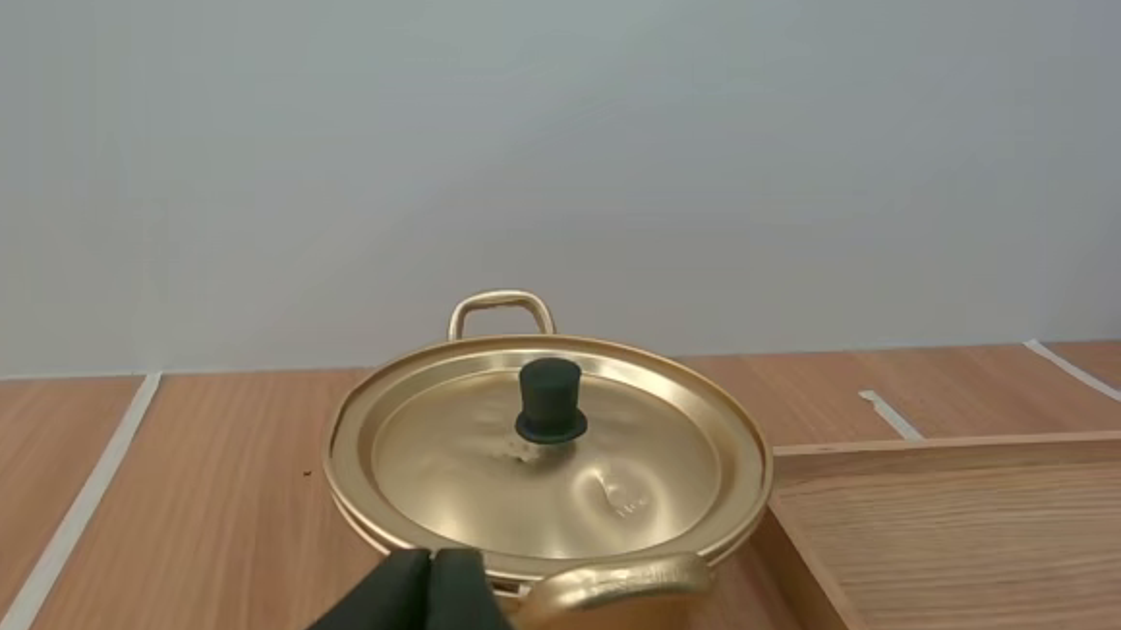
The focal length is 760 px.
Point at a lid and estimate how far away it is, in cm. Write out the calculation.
Pixel: (551, 453)
Edges: (353, 393), (766, 502)
Size in the image = √((766 - 353)² + (502 - 393)²) = 427 px
Real size ≈ 16.7 cm
Distance = focal length × real size / size in the image = 760 × 16.7 / 427 = 29.7 cm
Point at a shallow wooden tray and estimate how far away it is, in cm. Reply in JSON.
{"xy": [948, 571], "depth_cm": 32.2}
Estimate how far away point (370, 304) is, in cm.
46.6
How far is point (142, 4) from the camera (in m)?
0.369
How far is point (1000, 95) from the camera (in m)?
0.448
